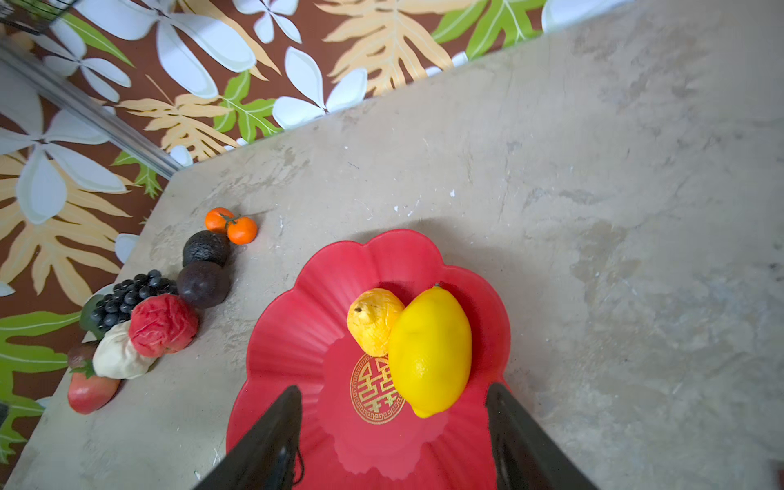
To widen the gap between the tomato located at x=91, y=392 and the smooth yellow lemon located at x=431, y=332 by nudging only the smooth yellow lemon located at x=431, y=332, which side of the smooth yellow lemon located at x=431, y=332 do you touch, right or left, in the camera's view?
left
If depth keying removed only the more distant of the tomato located at x=91, y=392 and the smooth yellow lemon located at x=431, y=332, would the smooth yellow lemon located at x=431, y=332 stay in the picture?
yes
Does nudging the smooth yellow lemon located at x=431, y=332 on its right side, as the camera sees it, move it farther or closer, relative to the tomato located at x=91, y=392?
closer
